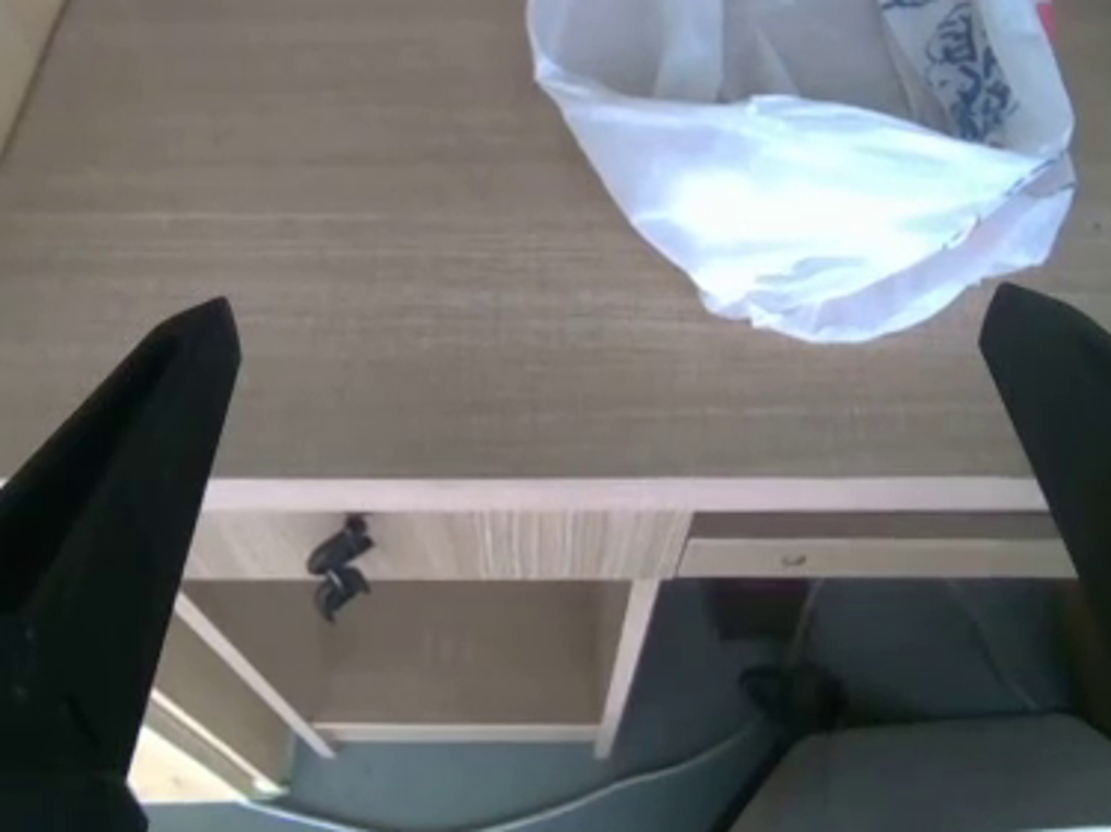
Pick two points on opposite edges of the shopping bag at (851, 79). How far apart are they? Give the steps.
Actual size ≈ 21.4 cm
Edge pixels: (534, 79), (1062, 79)
Size in the image = 1062 − 534 = 528 px
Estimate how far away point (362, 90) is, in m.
0.472
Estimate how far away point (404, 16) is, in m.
0.502
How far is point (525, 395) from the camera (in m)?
0.378
